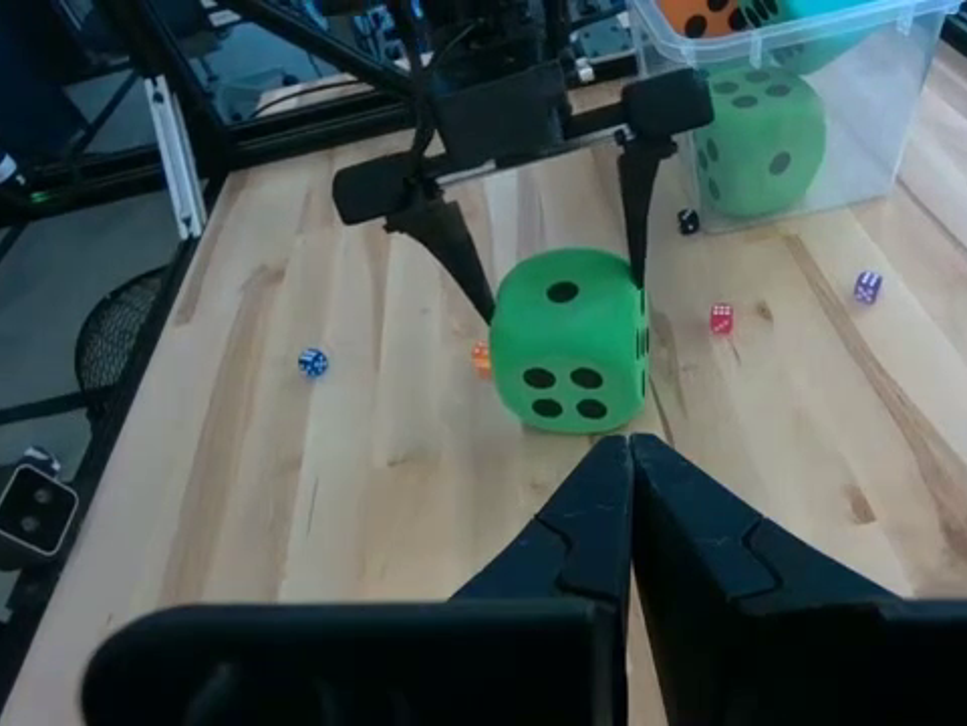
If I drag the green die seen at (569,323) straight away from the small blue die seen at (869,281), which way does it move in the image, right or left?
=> left
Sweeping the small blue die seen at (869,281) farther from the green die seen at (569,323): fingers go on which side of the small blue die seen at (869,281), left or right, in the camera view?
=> left
